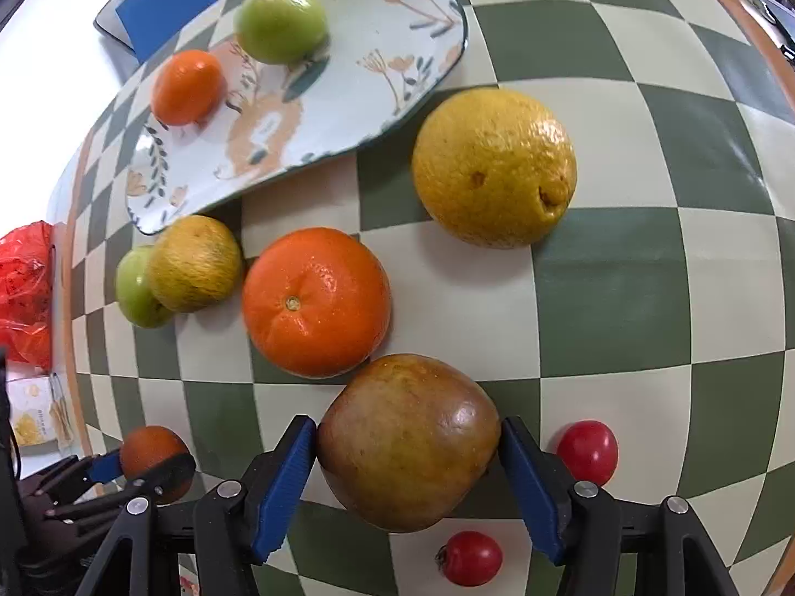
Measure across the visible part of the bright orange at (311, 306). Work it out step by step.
Physical size ≈ 6.0 cm
Edges: (261, 353), (371, 252)
Size in the image = √((371 − 261)² + (353 − 252)²) = 149 px
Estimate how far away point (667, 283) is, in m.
0.118
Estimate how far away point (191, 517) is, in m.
0.063
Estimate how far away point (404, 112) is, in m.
0.120
